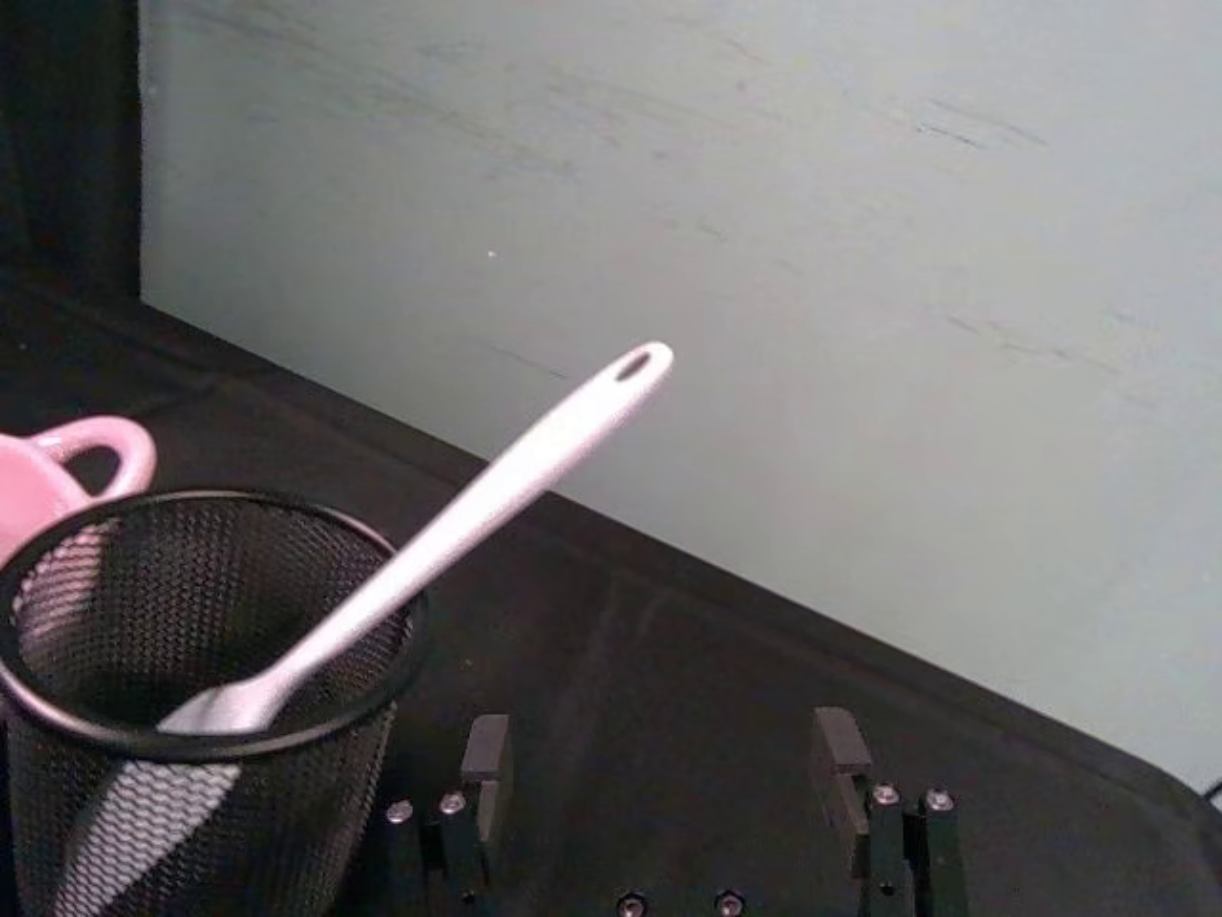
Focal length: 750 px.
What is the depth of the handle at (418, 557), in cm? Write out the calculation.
Real size ~ 12.9 cm
Opposite edges: (271, 681), (668, 349)
Apparent size = sqrt((668 - 271)**2 + (681 - 349)**2) = 518 px
Depth = focal length * real size / apparent size = 750 * 12.9 / 518 = 18.7 cm
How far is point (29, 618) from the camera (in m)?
0.166
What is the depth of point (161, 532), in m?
0.195
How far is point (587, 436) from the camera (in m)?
0.184
